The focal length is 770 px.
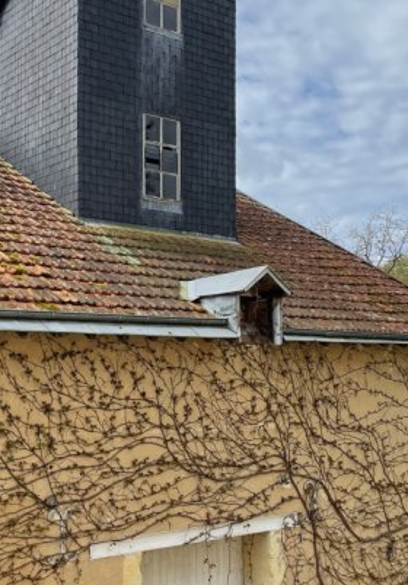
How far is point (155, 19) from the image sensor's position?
10.2 metres

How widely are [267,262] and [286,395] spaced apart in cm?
225

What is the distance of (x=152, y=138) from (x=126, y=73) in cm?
86

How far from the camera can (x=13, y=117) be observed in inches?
416

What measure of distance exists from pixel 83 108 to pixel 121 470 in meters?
4.63

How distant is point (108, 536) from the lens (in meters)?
6.81

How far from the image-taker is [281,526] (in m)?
8.24

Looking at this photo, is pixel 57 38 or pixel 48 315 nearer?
pixel 48 315

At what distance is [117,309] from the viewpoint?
708 cm

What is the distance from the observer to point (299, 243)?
37.3 ft

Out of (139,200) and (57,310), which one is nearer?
(57,310)

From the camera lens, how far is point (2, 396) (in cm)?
627

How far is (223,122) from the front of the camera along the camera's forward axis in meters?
10.8

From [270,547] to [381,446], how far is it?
207 cm

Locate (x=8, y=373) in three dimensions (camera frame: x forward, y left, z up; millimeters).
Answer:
(6329, 1648, -679)

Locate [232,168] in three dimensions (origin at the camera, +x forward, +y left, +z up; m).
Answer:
(10.75, -0.38, 1.70)

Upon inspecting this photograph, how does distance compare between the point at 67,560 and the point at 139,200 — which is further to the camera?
the point at 139,200

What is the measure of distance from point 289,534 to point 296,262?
3.72 metres

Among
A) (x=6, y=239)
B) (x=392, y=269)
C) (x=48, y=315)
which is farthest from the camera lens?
(x=392, y=269)

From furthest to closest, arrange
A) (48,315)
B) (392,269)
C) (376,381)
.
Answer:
(392,269), (376,381), (48,315)

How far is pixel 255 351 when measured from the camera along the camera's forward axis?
8178 millimetres

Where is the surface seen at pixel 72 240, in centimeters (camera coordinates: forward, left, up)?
(838, 145, 56)

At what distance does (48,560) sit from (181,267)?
372 cm
